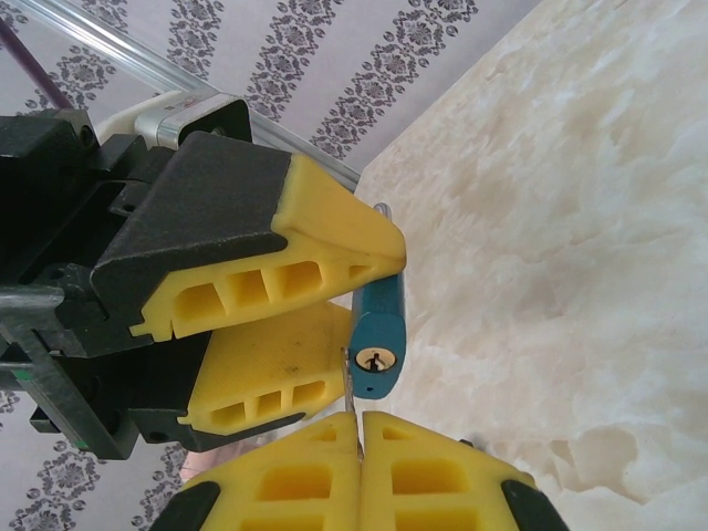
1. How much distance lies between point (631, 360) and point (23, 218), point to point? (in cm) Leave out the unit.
21.8
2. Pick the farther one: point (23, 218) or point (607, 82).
point (607, 82)
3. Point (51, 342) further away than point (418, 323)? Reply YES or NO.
NO
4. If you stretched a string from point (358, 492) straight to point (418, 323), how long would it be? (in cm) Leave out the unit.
30.0
